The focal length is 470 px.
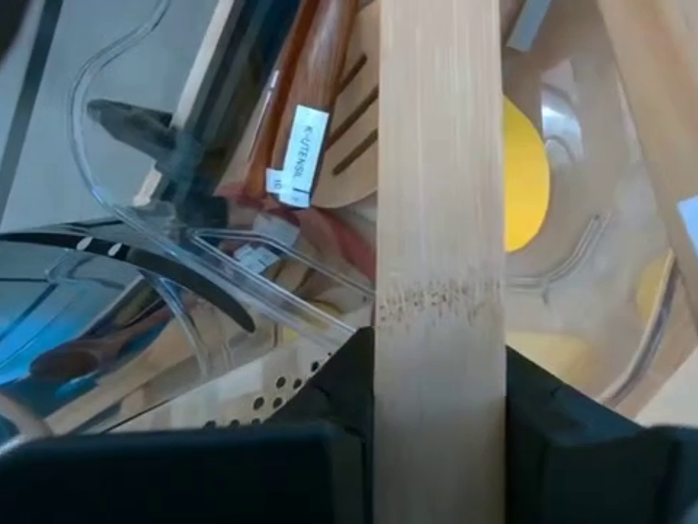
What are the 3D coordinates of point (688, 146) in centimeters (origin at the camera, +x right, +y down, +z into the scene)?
(7.1, -2.4, 9.3)

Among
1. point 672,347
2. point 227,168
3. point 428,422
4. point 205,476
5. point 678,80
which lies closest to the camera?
point 205,476

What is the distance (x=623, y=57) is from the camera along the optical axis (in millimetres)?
102

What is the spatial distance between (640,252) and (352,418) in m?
0.16

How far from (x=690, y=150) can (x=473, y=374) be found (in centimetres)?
6.8

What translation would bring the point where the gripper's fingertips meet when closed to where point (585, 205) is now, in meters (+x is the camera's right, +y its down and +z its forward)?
(0.077, -0.043, 0.074)

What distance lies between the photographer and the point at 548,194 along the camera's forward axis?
0.19 meters

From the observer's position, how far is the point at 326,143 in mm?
178

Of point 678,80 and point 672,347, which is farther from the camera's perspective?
point 672,347

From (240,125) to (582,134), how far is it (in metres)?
0.15

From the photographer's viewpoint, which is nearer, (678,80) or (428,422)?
(428,422)

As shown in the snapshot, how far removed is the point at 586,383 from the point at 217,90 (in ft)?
0.70

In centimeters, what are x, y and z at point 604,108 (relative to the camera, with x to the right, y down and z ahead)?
(9.9, -5.9, 17.5)

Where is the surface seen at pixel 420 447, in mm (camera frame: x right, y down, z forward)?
(11, 29, 73)

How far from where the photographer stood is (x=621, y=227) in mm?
177

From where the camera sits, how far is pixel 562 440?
0.191 feet

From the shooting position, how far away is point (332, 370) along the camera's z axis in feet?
0.27

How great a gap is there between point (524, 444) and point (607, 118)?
0.15 m

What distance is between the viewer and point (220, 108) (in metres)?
0.23

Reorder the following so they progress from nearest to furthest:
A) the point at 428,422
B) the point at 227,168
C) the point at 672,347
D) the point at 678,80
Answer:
the point at 428,422
the point at 678,80
the point at 672,347
the point at 227,168

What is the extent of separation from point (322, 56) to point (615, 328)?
0.510 ft

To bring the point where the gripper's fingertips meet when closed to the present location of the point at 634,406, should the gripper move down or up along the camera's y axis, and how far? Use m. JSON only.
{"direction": "down", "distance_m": 0.039}

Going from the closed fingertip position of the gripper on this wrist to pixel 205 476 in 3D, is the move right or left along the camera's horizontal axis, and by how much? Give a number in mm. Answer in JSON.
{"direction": "left", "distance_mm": 29}

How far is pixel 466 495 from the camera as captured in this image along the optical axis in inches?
2.83

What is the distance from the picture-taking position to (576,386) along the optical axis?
0.19 metres

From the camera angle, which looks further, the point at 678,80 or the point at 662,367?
the point at 662,367

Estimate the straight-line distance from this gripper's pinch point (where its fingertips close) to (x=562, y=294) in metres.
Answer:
0.11
